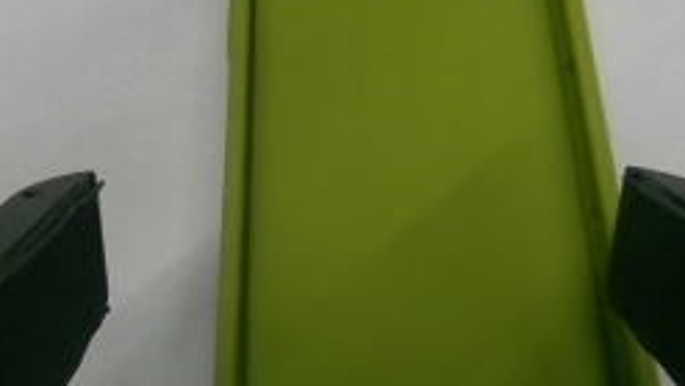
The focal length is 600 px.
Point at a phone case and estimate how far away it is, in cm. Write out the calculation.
Location: (434, 370)
Opposite edges: (228, 162), (611, 162)
Apparent size = 611 - 228 = 383 px
Physical size ≈ 7.7 cm
Distance = focal length · physical size / apparent size = 600 · 7.7 / 383 = 12.1 cm
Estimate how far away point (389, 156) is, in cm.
13.2
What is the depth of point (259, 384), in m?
0.117
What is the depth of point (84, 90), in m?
0.144
